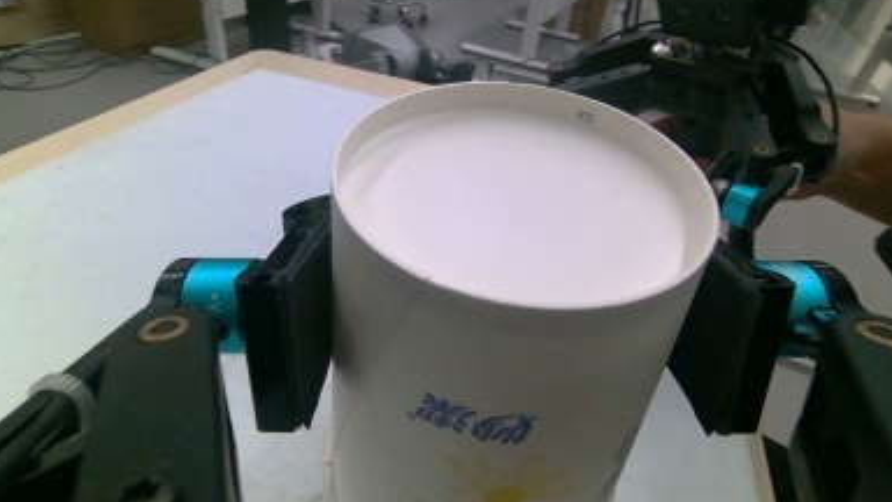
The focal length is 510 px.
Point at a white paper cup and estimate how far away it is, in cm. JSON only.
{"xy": [528, 210], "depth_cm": 8.3}
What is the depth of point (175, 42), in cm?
241.0
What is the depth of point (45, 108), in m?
1.788
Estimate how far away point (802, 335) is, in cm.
7.7
